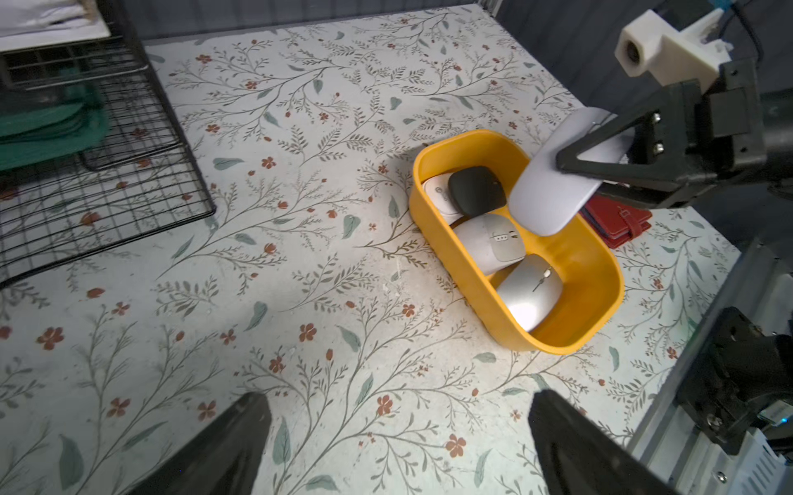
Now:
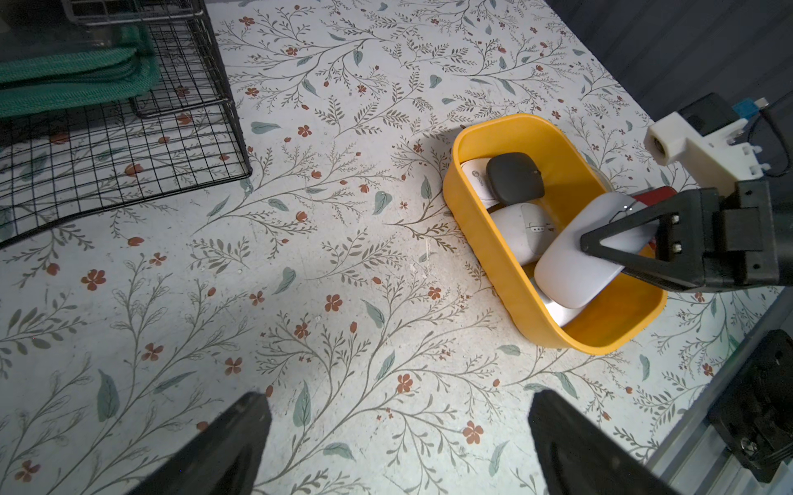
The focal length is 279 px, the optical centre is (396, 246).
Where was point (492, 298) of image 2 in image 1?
[465, 309]
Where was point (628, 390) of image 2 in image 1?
[601, 382]
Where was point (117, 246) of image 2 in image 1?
[76, 300]
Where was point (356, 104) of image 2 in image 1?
[319, 131]
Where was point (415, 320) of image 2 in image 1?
[391, 340]
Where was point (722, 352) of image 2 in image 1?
[683, 334]
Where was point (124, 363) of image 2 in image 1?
[88, 423]
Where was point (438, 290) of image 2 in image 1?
[411, 307]
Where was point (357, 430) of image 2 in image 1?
[340, 459]
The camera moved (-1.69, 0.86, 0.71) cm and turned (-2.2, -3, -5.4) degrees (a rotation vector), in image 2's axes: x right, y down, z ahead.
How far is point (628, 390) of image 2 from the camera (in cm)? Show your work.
Match in image 1: (601, 382)
Lens distortion: small, but non-square pixels can throw off triangulation
Depth by eye ≈ 29.8 cm
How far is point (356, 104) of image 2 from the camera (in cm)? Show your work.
Match in image 1: (319, 131)
Lens distortion: small, but non-square pixels can throw off triangulation
Depth by eye ≈ 37.1 cm
